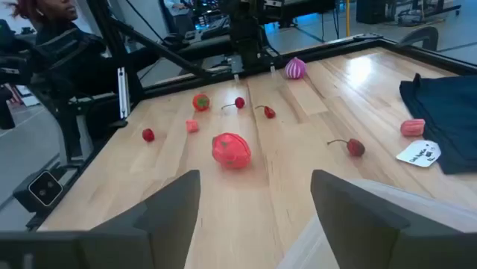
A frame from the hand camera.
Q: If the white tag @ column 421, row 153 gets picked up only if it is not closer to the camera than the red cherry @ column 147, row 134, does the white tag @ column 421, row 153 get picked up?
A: no
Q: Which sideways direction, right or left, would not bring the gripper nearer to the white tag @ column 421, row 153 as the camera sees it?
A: left
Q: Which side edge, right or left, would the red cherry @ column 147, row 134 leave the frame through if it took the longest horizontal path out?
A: right
